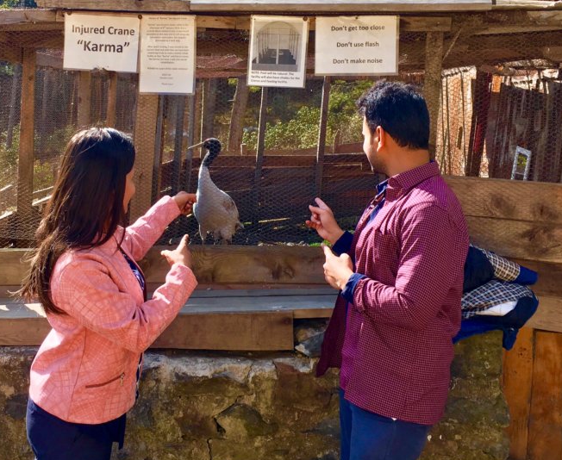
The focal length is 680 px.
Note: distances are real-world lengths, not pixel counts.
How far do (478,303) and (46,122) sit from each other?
291cm

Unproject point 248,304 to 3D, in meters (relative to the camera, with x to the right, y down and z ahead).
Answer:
(-0.16, 0.37, 3.42)

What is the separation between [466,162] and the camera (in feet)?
24.5

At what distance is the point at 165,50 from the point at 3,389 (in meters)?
1.88

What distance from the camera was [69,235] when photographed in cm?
211

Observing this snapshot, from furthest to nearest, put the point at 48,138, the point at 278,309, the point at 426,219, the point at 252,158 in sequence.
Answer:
the point at 252,158, the point at 48,138, the point at 278,309, the point at 426,219

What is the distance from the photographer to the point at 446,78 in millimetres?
10265

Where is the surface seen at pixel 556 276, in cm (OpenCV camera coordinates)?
(147, 24, 379)

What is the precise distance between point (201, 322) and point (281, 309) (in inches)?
15.4

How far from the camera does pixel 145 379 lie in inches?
129

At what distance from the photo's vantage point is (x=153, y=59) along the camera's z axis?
356 cm

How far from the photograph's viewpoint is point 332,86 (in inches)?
426

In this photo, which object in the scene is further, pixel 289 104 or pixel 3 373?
pixel 289 104

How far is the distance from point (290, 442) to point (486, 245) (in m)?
1.42

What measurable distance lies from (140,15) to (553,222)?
2410mm

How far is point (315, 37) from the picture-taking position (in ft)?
12.5

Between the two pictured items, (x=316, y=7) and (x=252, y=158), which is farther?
(x=252, y=158)

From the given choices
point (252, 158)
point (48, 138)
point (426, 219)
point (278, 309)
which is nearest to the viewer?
point (426, 219)

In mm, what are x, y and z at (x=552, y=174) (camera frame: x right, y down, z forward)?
(1912, -397, 4931)

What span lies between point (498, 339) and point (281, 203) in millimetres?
3550

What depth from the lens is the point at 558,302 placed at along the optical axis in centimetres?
381

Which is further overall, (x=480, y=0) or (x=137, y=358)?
(x=480, y=0)

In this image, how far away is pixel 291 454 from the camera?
3356 millimetres
